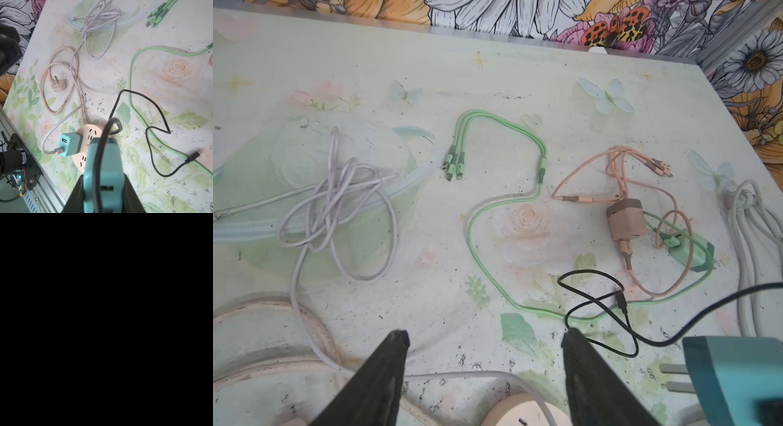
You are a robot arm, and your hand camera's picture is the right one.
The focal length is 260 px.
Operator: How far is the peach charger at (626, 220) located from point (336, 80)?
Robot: Around 42.2 cm
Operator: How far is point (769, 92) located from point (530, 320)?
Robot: Around 74.4 cm
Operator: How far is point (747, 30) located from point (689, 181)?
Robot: Around 43.9 cm
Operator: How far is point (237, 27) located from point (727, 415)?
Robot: Around 59.6 cm
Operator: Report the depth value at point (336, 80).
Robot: Around 32.7 cm
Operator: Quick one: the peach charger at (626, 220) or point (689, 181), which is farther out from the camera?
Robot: Point (689, 181)
